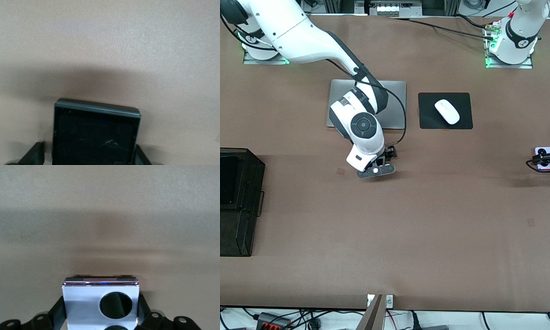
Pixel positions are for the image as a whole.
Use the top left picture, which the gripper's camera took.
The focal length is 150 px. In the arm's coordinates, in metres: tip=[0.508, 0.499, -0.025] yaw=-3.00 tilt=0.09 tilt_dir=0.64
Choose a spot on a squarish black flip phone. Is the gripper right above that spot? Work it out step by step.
Squarish black flip phone: pixel (94, 142)
Going straight down, the gripper lands at: (88, 146)
Error right in the picture ≈ 0.009 m
Error up in the picture ≈ 0.022 m
Picture right, in the arm's axes = (cos(yaw), sin(yaw)) = (cos(-3.00), sin(-3.00)) = (-0.990, -0.141)
Picture up, in the arm's axes = (-sin(yaw), cos(yaw)) = (0.141, -0.990)
Move = error right · picture right + error up · picture up = 0.009 · (-0.990, -0.141) + 0.022 · (0.141, -0.990) = (-0.006, -0.023) m
Target = tip + move = (0.508, 0.499) + (-0.006, -0.023) = (0.502, 0.476) m
Length of the move = √((-0.006)² + (-0.023)²) = 0.024 m
Lined up (within 0.02 m)? 0.024 ≥ 0.02, so no
